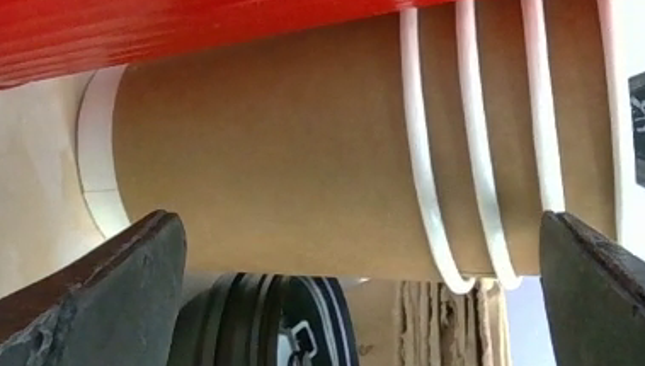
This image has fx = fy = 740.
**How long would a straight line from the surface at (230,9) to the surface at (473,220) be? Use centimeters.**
7.2

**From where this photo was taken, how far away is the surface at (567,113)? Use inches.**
5.7

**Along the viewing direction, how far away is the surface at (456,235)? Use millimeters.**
166

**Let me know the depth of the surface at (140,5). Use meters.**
0.124

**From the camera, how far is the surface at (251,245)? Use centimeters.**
18.6

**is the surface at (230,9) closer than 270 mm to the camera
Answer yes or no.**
yes

